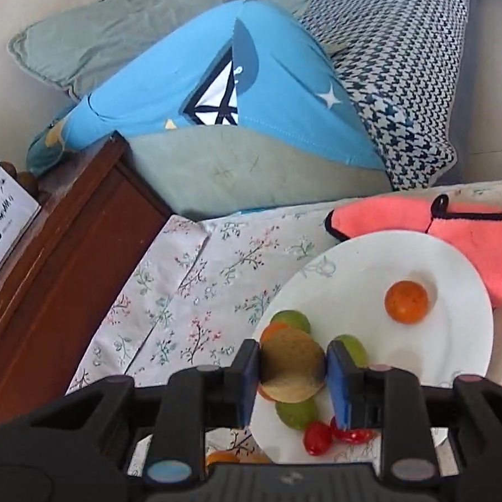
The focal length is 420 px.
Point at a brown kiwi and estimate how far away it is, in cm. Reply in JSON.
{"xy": [291, 371], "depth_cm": 13.1}
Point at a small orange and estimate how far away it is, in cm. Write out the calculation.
Location: (406, 301)
Endpoints: (384, 302), (429, 302)
Apparent size = 429 - 384 = 45 px
Actual size ≈ 3.2 cm
Depth = focal length · actual size / apparent size = 420 · 3.2 / 45 = 29.9 cm
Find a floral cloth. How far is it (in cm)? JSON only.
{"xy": [251, 251], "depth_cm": 47.3}
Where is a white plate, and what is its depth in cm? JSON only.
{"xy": [341, 289], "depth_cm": 34.5}
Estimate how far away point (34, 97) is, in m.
0.74
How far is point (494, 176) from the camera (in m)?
0.77
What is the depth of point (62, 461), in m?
0.05
